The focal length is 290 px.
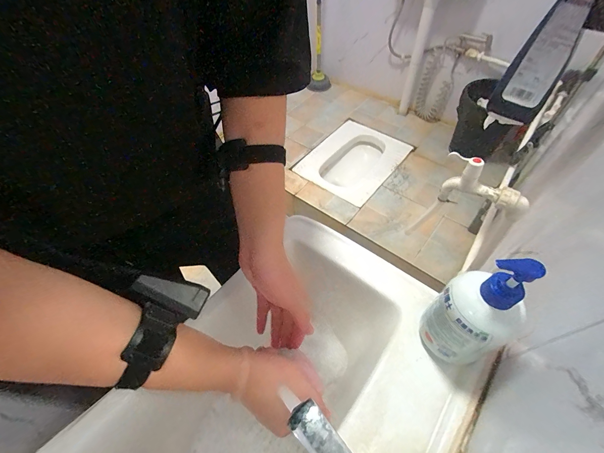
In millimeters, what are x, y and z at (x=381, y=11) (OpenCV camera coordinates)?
(390, -1048, 1415)

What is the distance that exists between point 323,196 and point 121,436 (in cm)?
106.7

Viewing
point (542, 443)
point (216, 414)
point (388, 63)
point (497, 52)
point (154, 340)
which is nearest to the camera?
point (154, 340)

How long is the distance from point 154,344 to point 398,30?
1.673 m

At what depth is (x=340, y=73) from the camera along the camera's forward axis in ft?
5.922

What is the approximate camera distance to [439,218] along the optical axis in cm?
122.2

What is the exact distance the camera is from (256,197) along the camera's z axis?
1.115 feet

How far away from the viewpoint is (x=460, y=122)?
1.410m

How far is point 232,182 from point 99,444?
35.5 centimetres

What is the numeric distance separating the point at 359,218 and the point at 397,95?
0.816m

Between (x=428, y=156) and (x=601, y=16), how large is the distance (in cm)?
102.4

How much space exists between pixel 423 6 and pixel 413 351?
1.449m

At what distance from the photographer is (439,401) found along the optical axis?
1.108ft

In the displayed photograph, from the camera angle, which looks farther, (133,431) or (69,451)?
(133,431)

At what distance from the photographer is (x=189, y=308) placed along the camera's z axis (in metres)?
0.290

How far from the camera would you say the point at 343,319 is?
46.8 cm

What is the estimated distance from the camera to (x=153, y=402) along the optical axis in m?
0.409

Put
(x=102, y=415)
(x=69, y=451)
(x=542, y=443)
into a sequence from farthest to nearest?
(x=542, y=443) > (x=102, y=415) > (x=69, y=451)

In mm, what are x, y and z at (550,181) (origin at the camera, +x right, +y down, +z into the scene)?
(914, -165, 1069)

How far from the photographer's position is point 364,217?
49.38 inches

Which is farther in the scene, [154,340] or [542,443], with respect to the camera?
[542,443]

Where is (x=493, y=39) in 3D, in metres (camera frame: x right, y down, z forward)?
(0.788, -0.772, 1.196)

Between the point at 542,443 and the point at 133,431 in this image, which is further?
the point at 542,443
